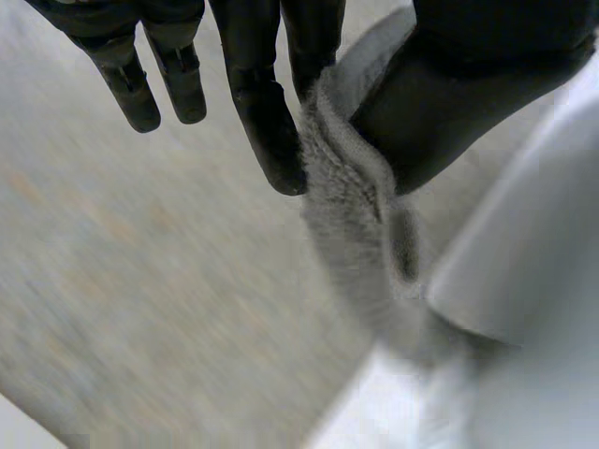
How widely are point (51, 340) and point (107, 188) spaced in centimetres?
23.6

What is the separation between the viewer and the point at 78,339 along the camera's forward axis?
533 mm

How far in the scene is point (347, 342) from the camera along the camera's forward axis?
609mm

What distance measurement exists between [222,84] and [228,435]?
0.563 m

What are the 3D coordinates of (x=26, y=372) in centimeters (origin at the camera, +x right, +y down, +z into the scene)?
(-38.9, 20.7, 51.7)

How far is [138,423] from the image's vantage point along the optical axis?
53.7cm

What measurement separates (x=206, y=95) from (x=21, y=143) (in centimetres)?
28.6

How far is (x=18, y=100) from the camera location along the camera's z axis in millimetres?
553

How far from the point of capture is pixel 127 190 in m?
0.567

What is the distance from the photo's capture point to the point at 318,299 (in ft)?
1.992

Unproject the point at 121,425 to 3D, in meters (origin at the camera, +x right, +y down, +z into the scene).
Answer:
(-0.262, 0.289, 0.532)

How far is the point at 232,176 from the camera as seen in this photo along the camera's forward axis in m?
0.602

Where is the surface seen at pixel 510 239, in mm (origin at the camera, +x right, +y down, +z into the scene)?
(302, 18, 524)

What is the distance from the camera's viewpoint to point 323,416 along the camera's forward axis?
58.3cm

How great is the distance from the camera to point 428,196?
66.8 cm

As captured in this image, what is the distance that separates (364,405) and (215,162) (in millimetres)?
432

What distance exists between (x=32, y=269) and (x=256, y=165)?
36.8 centimetres

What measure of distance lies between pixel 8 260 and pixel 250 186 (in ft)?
1.205
